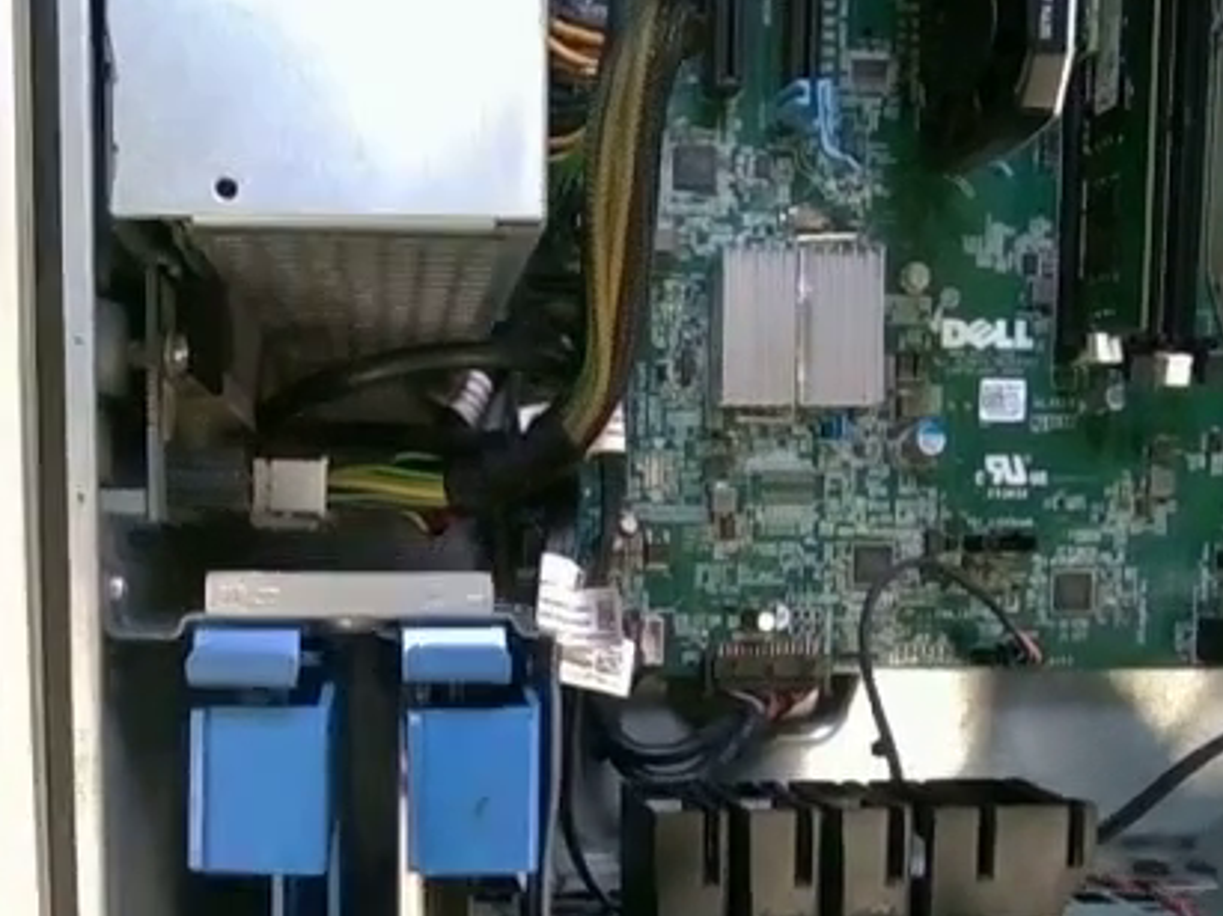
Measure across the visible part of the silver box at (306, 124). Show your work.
Physical span ≈ 6.2 cm
Edge pixels: (111, 124), (546, 124)
Span in the image = 546 − 111 = 435 px
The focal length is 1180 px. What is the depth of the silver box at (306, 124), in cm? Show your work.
Distance from the camera = focal length × physical span / span in the image = 1180 × 6.2 / 435 = 16.8 cm
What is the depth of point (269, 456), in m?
0.237
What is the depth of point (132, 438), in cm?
18.5
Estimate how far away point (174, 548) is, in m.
0.202
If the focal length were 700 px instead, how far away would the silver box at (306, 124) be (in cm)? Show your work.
Distance from the camera = focal length × physical span / span in the image = 700 × 6.2 / 435 = 10.0 cm
